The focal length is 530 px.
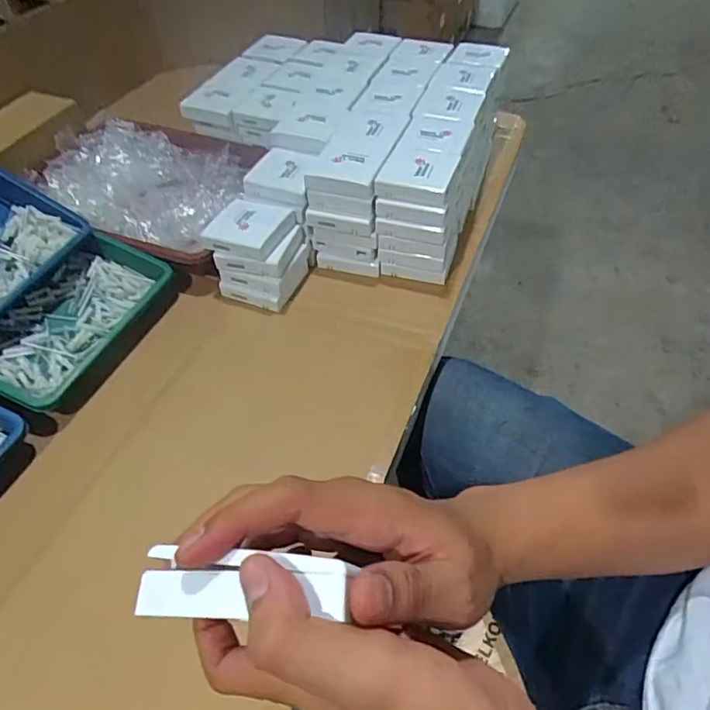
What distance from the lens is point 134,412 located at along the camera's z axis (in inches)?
22.23

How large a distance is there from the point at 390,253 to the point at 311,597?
21.09 inches

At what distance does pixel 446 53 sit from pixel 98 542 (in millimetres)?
839

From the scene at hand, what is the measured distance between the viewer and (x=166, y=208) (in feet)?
2.45

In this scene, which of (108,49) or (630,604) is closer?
(630,604)

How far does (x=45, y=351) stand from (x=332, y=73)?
545 mm

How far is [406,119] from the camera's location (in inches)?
27.85

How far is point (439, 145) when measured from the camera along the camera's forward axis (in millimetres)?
664

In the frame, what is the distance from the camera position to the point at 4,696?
0.48 metres

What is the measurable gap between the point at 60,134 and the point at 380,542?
810mm

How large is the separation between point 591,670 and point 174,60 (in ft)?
4.90

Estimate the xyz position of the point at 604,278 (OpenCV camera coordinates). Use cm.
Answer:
(81.2, -24.9, 173.9)

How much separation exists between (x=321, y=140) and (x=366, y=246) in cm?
15.1

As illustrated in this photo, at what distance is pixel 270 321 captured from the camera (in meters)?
0.66

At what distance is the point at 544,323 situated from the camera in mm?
1651

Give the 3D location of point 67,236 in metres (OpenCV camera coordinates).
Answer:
(-0.354, -0.146, 0.657)

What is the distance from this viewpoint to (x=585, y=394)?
1497 mm

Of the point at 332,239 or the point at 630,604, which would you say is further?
the point at 332,239

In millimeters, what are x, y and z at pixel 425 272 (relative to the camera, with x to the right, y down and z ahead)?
(90, -106, 687)

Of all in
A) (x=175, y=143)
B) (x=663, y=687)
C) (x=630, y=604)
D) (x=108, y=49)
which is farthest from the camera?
(x=108, y=49)

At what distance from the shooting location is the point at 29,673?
497mm

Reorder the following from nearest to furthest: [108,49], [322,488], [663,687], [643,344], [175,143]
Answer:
1. [322,488]
2. [663,687]
3. [175,143]
4. [108,49]
5. [643,344]

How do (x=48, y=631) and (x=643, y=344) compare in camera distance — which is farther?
(x=643, y=344)
